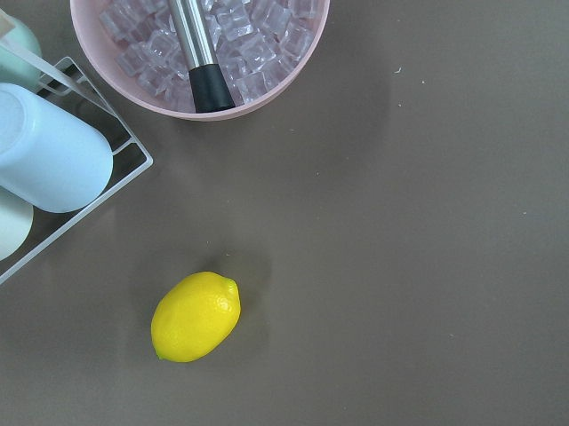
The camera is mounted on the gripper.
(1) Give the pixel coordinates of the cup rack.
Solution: <148, 161>
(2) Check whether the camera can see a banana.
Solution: No.
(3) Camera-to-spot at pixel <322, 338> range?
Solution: 39.6 cm.
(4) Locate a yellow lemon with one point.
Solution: <196, 316>
